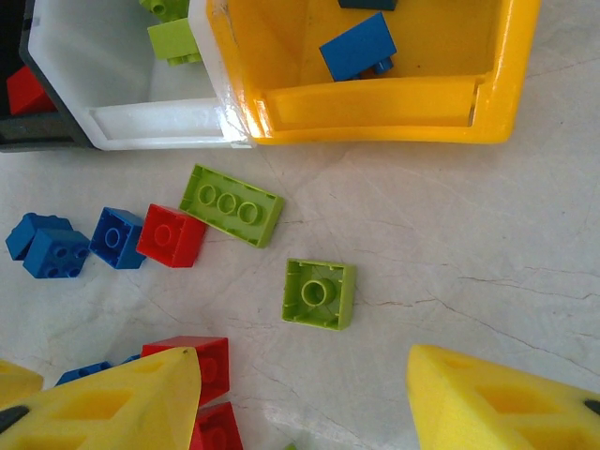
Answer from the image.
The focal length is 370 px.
- Which way across the photo must the upturned green brick located at (x=319, y=292) be dragged so that it reaches the red brick located at (x=172, y=235)? Answer right or left.
- Left
- Is the width of the red brick located at (x=172, y=235) larger than 7 centimeters? Write 1 for yes and 0 for no.
- 0
- In the camera's frame, what displacement brings the red brick located at (x=172, y=235) to where the long green brick located at (x=232, y=205) is? Give left/right, up/down and forward/back.
- Right by 3.6 centimeters, up by 1.8 centimeters and forward by 0.2 centimeters
- in the photo, does the long green brick located at (x=232, y=205) have to go down or up to get to the upturned green brick located at (x=319, y=292)?
- Down
